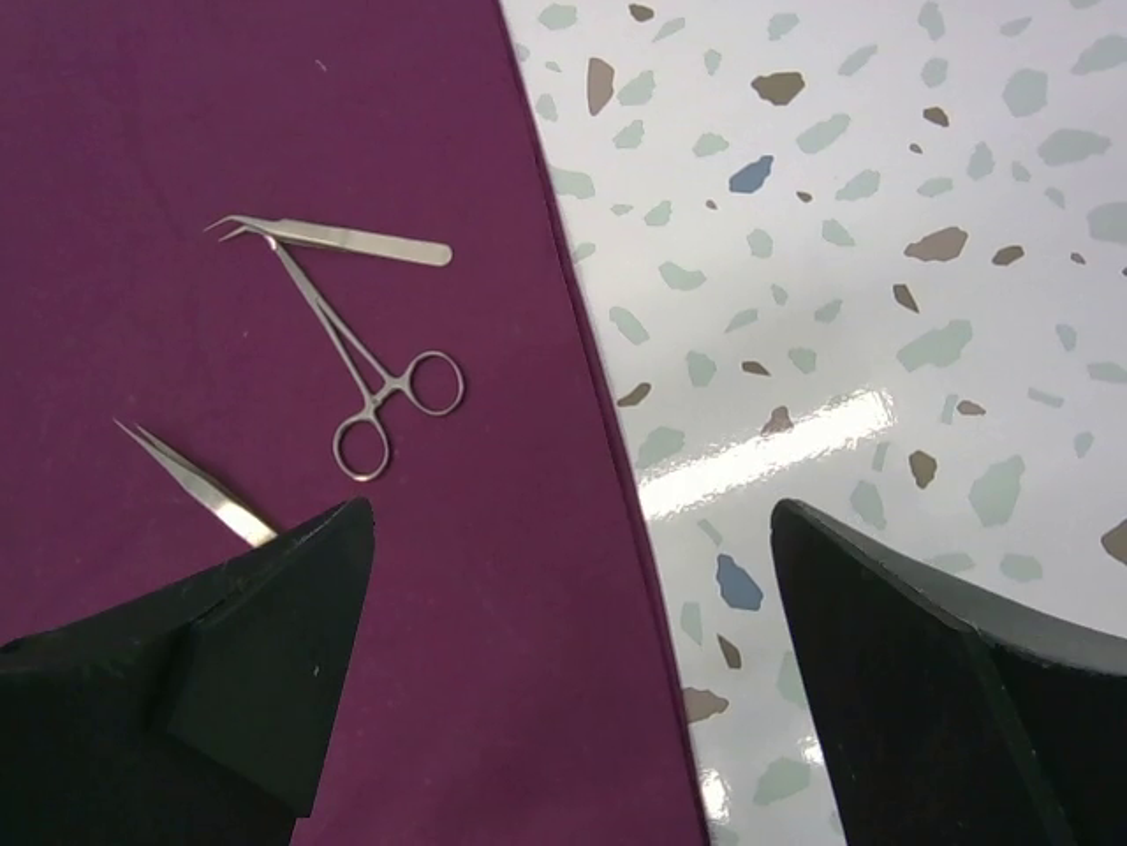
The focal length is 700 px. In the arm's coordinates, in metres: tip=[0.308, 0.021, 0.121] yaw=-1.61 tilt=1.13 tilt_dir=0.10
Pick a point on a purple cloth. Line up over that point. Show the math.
Purple cloth: at (511, 709)
Going straight down, the gripper lands at: (658, 551)
Offset right in the image ≈ -0.055 m
Offset up in the image ≈ -0.056 m
Image right, in the arm's axes = (cos(yaw), sin(yaw)) = (cos(-1.61), sin(-1.61)) = (-0.039, -0.999)
Image up, in the arm's axes = (-sin(yaw), cos(yaw)) = (0.999, -0.039)
Move = offset right * image right + offset up * image up = -0.055 * (-0.039, -0.999) + (-0.056) * (0.999, -0.039) = (-0.054, 0.057) m
Target = tip + move = (0.308, 0.021) + (-0.054, 0.057) = (0.254, 0.078) m
Length of the move = sqrt((-0.054)^2 + 0.057^2) = 0.079 m
Lined up to begin with (within 0.02 m)? 0.079 >= 0.02, so no
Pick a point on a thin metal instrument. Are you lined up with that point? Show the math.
Thin metal instrument: at (189, 476)
Going straight down, the gripper lands at: (658, 551)
Offset right in the image ≈ -0.206 m
Offset up in the image ≈ 0.035 m
Image right, in the arm's axes = (cos(yaw), sin(yaw)) = (cos(-1.61), sin(-1.61)) = (-0.039, -0.999)
Image up, in the arm's axes = (-sin(yaw), cos(yaw)) = (0.999, -0.039)
Move = offset right * image right + offset up * image up = -0.206 * (-0.039, -0.999) + 0.035 * (0.999, -0.039) = (0.043, 0.204) m
Target = tip + move = (0.308, 0.021) + (0.043, 0.204) = (0.351, 0.225) m
Length of the move = sqrt(0.043^2 + 0.204^2) = 0.208 m
Lined up (within 0.02 m)? 0.208 >= 0.02, so no
